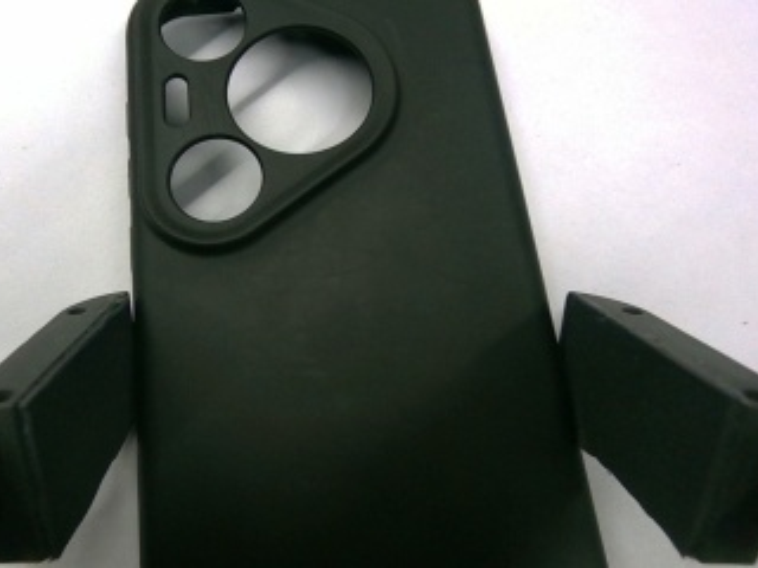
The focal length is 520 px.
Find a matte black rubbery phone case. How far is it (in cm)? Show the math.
Location: (356, 439)
Endpoints: (139, 289), (541, 280)
Span in the image = sqrt((541 - 139)^2 + (289 - 280)^2) = 402 px
Actual span: about 6.9 cm
Distance from the camera = focal length * actual span / span in the image = 520 * 6.9 / 402 = 8.9 cm
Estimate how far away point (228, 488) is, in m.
0.081
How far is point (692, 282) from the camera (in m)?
0.107
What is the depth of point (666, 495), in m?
0.065
